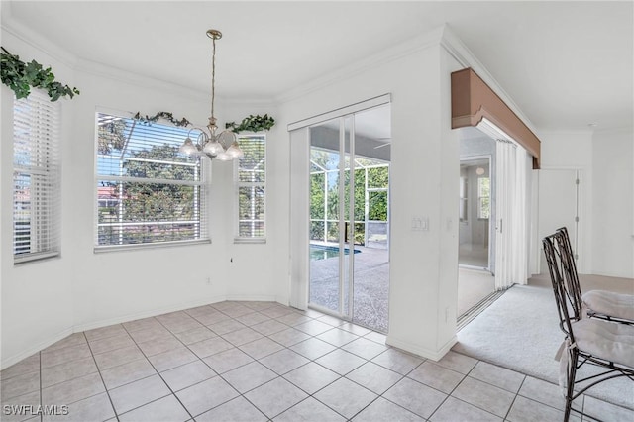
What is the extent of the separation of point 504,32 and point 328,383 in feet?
10.3

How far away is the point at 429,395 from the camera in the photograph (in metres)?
2.16

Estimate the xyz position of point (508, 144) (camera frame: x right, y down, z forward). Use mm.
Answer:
(3000, -1047, 4941)

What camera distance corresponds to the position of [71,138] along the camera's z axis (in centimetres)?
314

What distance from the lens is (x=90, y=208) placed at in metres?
3.28

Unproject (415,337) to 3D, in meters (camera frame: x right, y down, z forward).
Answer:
(0.86, 1.11, 2.77)

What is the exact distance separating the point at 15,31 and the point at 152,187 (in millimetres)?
1731

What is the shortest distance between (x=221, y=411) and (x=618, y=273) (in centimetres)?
707

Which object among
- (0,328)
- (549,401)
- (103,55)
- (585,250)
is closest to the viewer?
(549,401)

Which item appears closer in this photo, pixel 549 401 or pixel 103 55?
pixel 549 401

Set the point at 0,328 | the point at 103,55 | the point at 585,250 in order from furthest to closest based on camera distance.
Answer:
the point at 585,250, the point at 103,55, the point at 0,328

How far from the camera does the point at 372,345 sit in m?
2.93

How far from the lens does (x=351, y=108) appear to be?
129 inches

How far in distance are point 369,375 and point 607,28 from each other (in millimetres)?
3387

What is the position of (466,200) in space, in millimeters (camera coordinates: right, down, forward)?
(3265, -228, 6914)

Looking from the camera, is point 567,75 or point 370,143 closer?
point 567,75

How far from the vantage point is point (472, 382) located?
7.59ft

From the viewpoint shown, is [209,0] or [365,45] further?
[365,45]

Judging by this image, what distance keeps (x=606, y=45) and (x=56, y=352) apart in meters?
5.59

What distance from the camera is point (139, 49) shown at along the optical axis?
295cm

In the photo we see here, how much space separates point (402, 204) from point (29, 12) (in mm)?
3336

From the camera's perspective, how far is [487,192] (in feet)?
21.3

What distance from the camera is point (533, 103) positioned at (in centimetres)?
445
